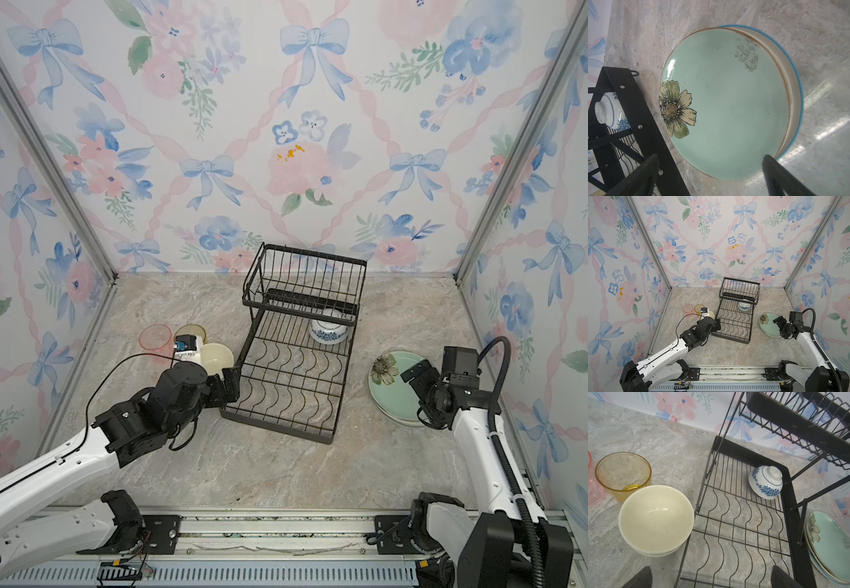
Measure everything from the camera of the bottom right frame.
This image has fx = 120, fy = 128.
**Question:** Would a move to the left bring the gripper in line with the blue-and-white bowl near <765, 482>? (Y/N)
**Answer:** N

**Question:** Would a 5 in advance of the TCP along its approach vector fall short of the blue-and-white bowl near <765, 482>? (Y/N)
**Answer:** Y

